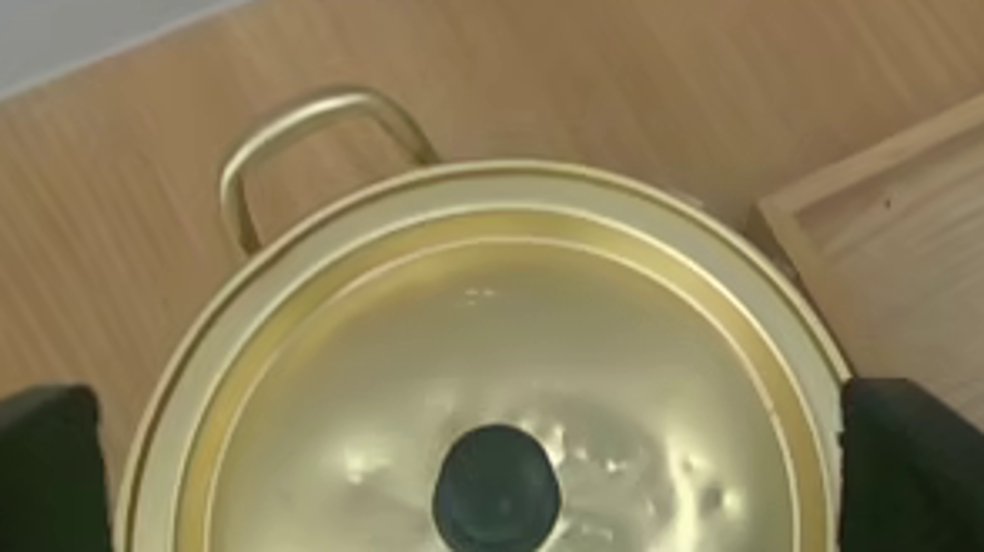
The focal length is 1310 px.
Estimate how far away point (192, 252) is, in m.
0.397
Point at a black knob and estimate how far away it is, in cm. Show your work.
Location: (493, 486)
Edges: (433, 495), (560, 495)
Apparent span = 560 − 433 = 127 px
Real span ≈ 2.6 cm
Depth = focal length × real span ÷ apparent span = 1310 × 2.6 ÷ 127 = 26.8 cm
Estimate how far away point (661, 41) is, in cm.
43.5
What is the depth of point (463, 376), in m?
0.307
